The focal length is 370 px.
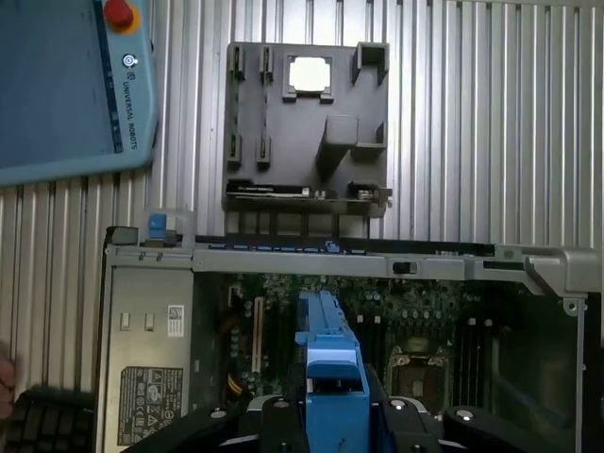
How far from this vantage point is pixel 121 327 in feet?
0.98

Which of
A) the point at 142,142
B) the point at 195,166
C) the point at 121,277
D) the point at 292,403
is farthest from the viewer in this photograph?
the point at 195,166

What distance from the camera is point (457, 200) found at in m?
0.47

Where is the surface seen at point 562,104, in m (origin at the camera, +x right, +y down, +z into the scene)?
(0.346, -0.167, 0.485)

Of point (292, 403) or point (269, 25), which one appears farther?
point (269, 25)

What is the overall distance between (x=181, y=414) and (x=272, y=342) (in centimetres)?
16.0

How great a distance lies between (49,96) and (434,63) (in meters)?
0.48

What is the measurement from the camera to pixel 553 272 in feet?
1.02

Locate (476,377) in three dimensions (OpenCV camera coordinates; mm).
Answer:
(215, 180, 454)

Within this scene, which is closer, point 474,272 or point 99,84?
point 474,272

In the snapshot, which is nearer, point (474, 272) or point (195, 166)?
point (474, 272)

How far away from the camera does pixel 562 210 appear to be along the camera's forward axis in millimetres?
478

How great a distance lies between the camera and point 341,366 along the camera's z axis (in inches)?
4.32

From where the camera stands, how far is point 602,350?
308 mm

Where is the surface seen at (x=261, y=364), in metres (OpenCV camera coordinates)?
(-0.047, 0.160, 0.443)

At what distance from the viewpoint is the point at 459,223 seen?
18.62 inches

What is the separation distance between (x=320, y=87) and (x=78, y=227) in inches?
13.79

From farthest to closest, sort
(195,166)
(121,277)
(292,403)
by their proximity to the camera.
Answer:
(195,166) → (121,277) → (292,403)

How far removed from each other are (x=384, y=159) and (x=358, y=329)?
215 millimetres

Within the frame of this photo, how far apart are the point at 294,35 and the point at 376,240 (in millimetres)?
282

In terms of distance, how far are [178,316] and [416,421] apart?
247mm

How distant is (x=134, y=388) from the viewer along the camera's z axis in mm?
300

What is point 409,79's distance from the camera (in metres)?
0.48
